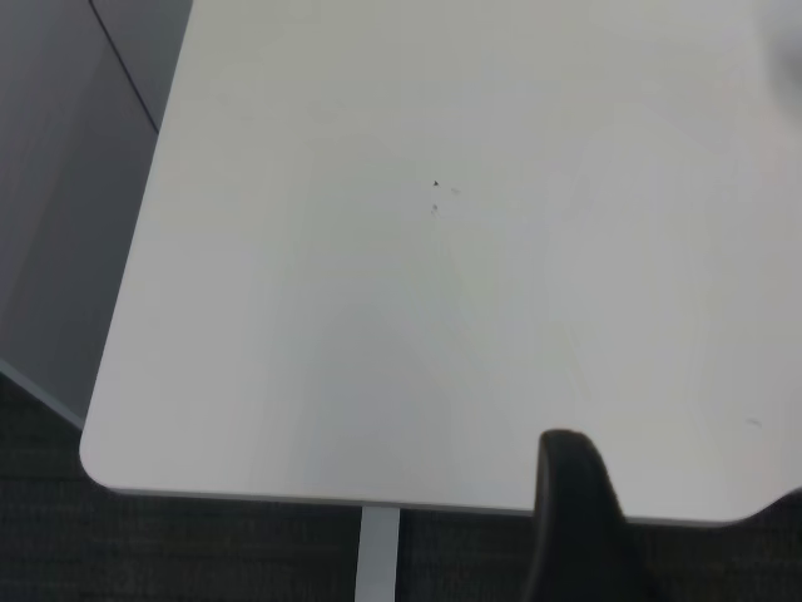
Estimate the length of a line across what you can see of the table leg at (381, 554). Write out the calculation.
Physical span ≈ 6.3 cm
Edge pixels: (358, 553), (396, 556)
Span in pixels = √((396 - 358)² + (556 - 553)²) = 38 px
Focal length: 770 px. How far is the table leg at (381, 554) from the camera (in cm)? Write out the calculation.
Distance from the camera = focal length · physical span / span in pixels = 770 · 6.3 / 38 = 127.7 cm
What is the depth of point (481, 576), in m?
1.28
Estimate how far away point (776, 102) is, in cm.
57.9
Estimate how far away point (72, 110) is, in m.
0.93
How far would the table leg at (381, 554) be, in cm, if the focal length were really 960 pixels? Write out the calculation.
Distance from the camera = focal length · physical span / span in pixels = 960 · 6.3 / 38 = 159.2 cm
